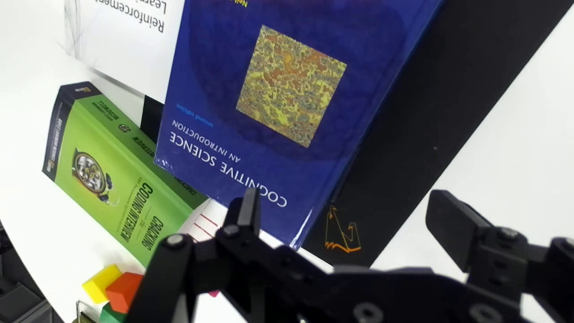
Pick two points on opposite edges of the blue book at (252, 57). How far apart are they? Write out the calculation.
Real span ≈ 18.3 cm
Opposite edges: (182, 17), (369, 125)
Span in pixels = √((369 − 182)² + (125 − 17)²) = 216 px
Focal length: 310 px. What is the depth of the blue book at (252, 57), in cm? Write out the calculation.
Distance = focal length × real span ÷ span in pixels = 310 × 18.3 ÷ 216 = 26.3 cm
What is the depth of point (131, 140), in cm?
42.7
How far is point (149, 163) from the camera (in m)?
0.419
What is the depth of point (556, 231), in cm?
29.5
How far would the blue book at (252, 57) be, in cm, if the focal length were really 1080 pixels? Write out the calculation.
Distance = focal length × real span ÷ span in pixels = 1080 × 18.3 ÷ 216 = 91.5 cm
